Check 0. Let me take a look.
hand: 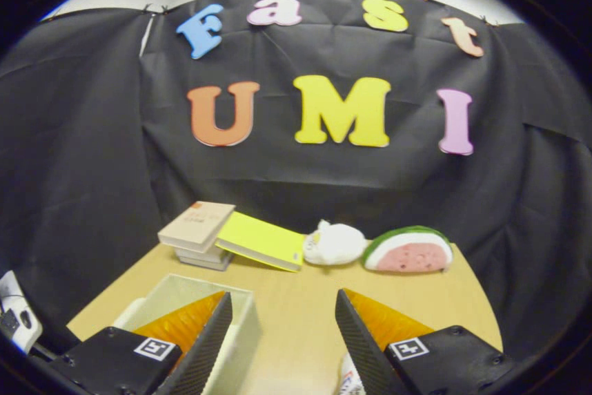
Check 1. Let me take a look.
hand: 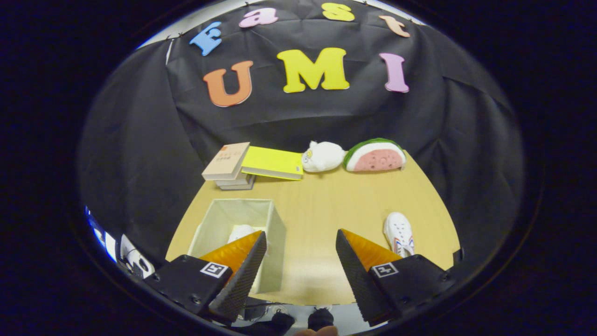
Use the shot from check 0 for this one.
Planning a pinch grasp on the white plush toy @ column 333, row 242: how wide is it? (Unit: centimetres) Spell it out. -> eighteen centimetres
